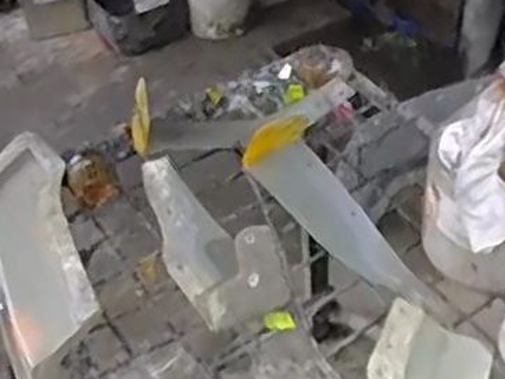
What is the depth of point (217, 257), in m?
0.96
